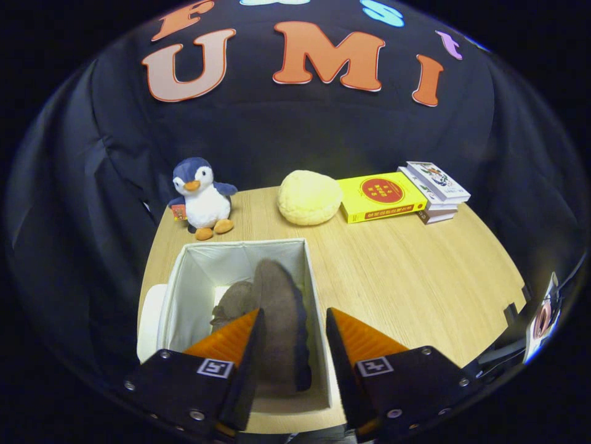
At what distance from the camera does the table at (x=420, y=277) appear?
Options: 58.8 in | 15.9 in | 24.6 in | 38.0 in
15.9 in
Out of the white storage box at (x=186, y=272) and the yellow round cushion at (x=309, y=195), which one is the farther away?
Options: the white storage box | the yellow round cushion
the yellow round cushion
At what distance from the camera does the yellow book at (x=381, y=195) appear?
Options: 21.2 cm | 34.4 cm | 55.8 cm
55.8 cm
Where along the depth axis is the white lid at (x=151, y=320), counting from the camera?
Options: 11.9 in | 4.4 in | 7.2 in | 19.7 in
11.9 in
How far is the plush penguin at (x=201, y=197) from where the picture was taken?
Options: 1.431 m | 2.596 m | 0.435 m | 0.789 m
0.435 m
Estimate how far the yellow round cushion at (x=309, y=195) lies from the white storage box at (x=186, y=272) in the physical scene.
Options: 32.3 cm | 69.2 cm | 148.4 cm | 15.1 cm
32.3 cm
